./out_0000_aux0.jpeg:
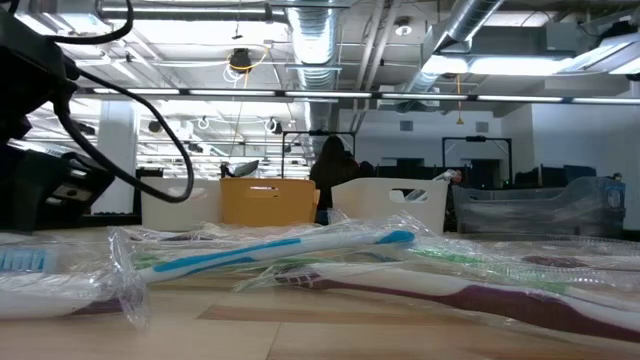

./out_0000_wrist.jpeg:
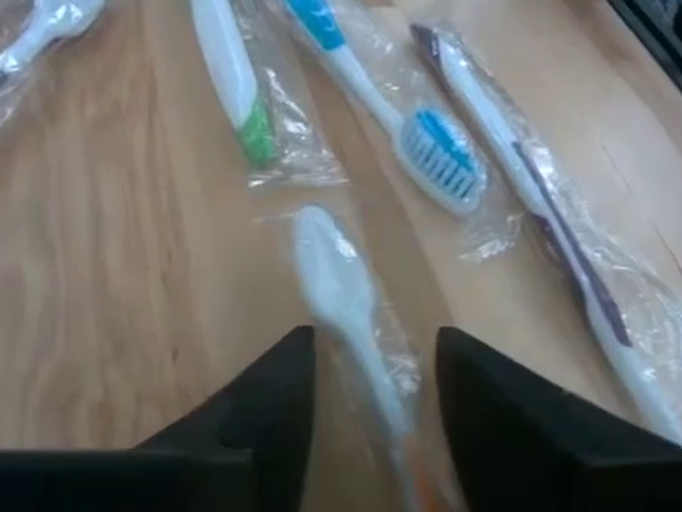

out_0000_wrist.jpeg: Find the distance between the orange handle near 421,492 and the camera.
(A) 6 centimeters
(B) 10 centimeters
B
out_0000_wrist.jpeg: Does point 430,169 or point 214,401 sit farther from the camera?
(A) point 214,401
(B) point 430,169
B
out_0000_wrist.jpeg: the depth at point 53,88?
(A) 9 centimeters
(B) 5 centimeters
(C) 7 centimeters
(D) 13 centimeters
D
